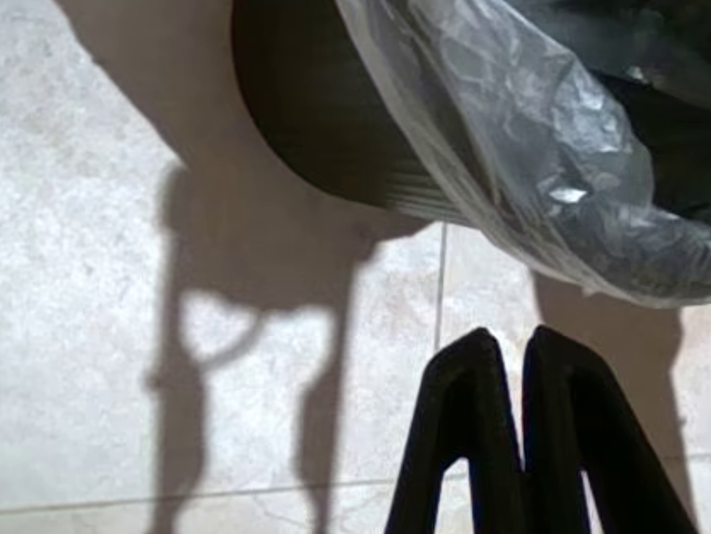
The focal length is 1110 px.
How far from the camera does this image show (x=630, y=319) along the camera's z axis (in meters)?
0.825

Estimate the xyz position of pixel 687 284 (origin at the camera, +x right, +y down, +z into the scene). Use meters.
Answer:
(0.136, 0.008, 0.457)

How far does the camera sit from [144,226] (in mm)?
654

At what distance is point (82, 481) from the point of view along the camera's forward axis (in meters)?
0.644

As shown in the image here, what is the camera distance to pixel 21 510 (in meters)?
0.628

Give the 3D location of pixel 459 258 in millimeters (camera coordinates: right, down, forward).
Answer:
(66, -4, 753)

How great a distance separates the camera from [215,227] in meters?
0.674

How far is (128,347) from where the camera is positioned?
2.142 ft

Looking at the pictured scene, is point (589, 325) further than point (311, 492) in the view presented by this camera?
Yes

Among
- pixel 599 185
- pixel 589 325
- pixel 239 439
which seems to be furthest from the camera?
pixel 589 325

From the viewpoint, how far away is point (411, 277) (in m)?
0.737

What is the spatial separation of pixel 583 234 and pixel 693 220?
59 millimetres

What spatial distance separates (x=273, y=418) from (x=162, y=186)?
0.158m

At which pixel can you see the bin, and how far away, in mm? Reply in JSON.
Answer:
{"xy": [302, 87], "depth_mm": 611}

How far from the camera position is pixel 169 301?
26.07 inches

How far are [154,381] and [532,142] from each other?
0.344 meters

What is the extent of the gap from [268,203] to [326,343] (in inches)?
3.79
